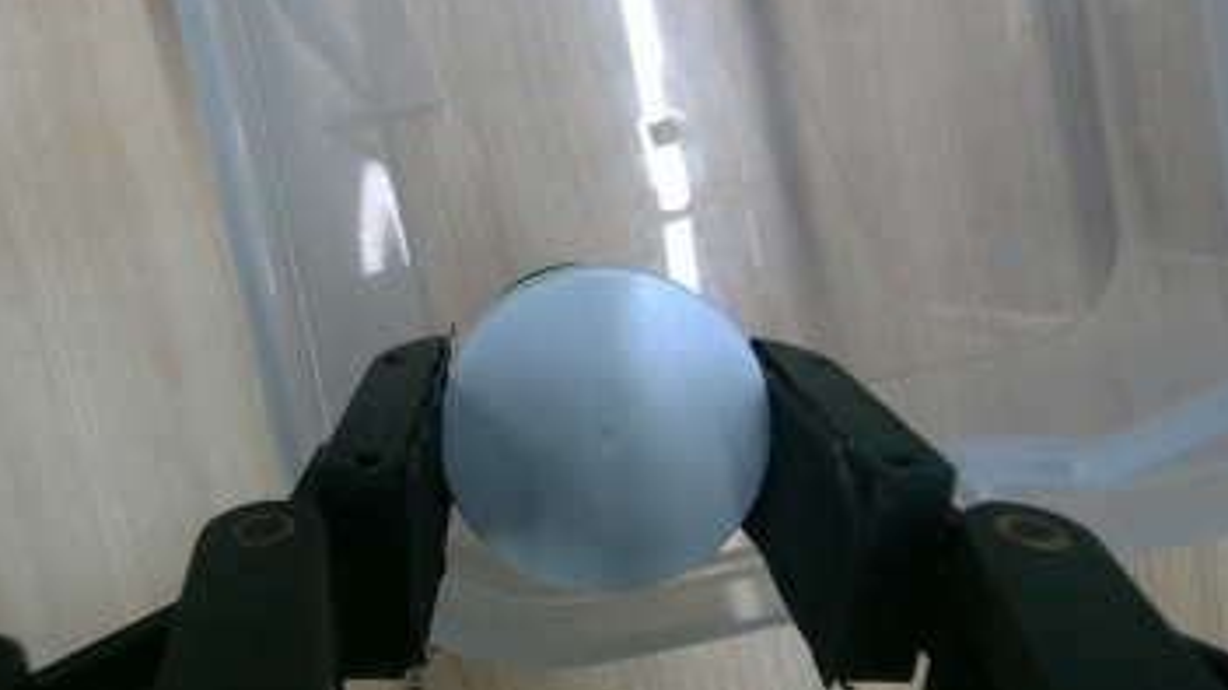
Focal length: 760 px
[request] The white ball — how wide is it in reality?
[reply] 0.037m
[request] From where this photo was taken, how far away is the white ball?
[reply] 0.085m
